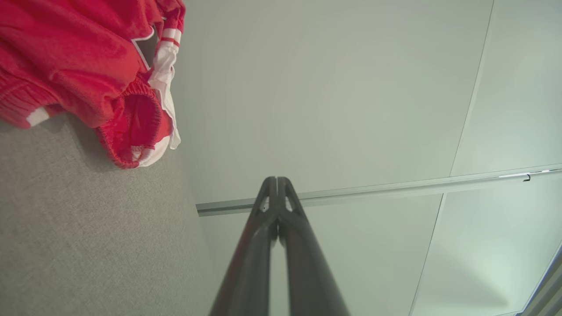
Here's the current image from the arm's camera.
please estimate depth for the surface at 166,58 about 21.6 cm
please estimate depth for the surface at 175,20 about 20.9 cm
please estimate depth for the surface at 497,260 about 104.8 cm
